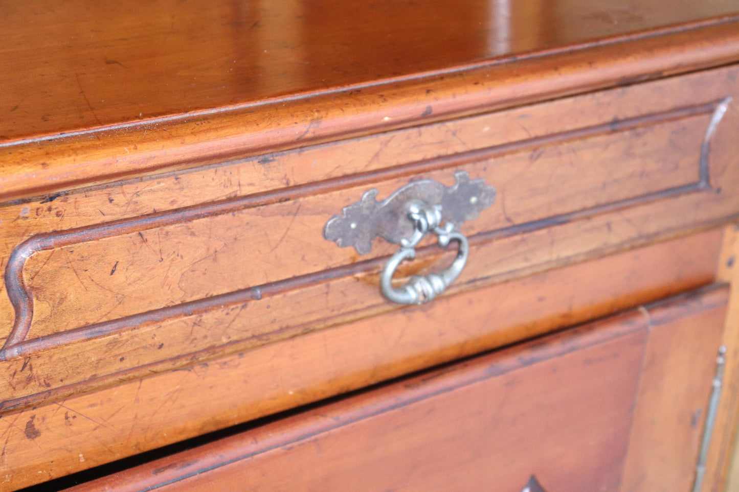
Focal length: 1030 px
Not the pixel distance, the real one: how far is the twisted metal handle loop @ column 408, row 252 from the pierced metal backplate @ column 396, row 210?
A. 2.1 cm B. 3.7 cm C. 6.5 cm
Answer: A. 2.1 cm
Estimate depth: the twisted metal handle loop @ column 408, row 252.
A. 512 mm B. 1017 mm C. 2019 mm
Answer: A. 512 mm
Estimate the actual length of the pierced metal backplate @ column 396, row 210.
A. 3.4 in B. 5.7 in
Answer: A. 3.4 in
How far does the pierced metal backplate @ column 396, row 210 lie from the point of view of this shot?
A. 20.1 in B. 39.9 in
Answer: A. 20.1 in
